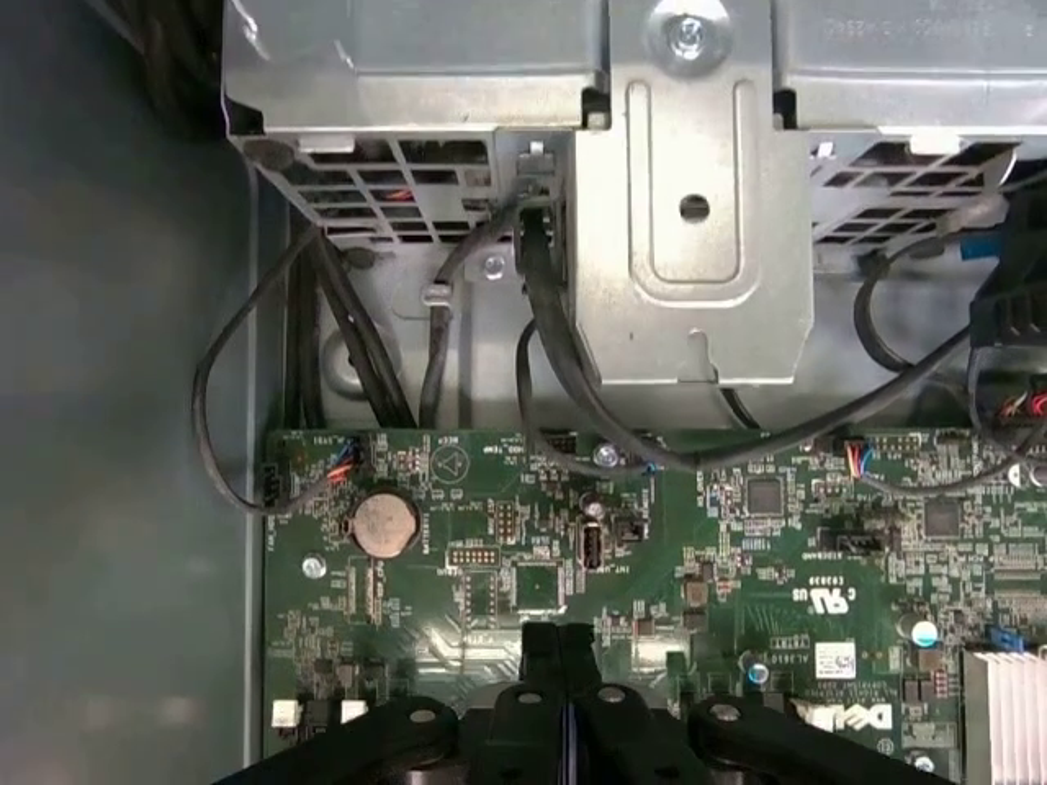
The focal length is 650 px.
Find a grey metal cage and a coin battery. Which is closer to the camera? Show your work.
Grey metal cage: at (704, 246), depth ≈ 13.1 cm
Coin battery: at (386, 522), depth ≈ 20.4 cm
Compare the depths: 13.1 < 20.4
Closer: grey metal cage
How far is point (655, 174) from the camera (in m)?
0.132
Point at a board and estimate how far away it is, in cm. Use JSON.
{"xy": [491, 491], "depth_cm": 21.0}
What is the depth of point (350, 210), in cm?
18.6
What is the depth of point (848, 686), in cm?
20.8
